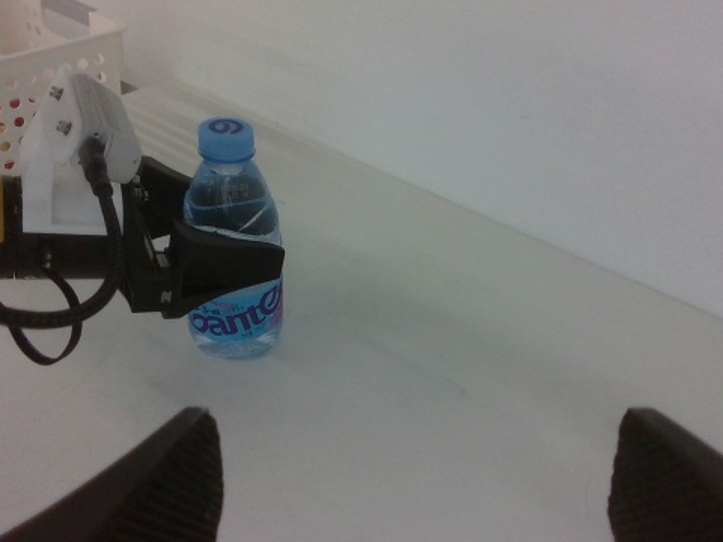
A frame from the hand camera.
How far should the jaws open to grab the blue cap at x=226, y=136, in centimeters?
3.0
